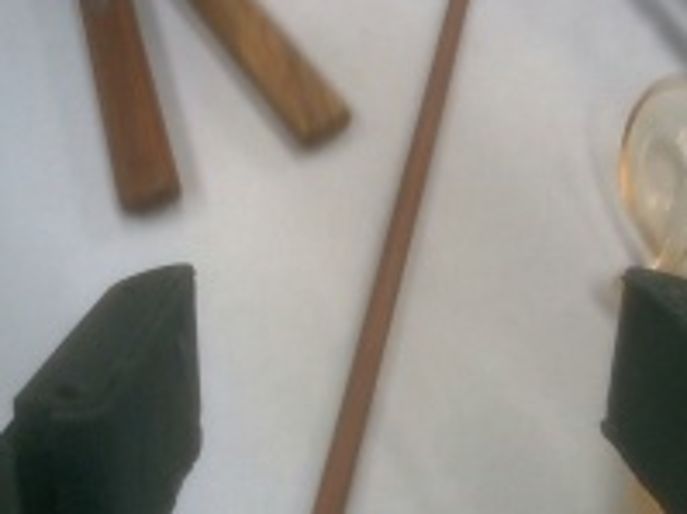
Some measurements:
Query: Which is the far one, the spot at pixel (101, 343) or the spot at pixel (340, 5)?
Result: The spot at pixel (340, 5)
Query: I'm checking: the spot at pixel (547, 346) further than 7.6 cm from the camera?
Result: Yes
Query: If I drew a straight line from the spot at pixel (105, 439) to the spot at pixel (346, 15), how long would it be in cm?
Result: Roughly 17.5 cm
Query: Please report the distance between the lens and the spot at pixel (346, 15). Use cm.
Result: Roughly 21.8 cm
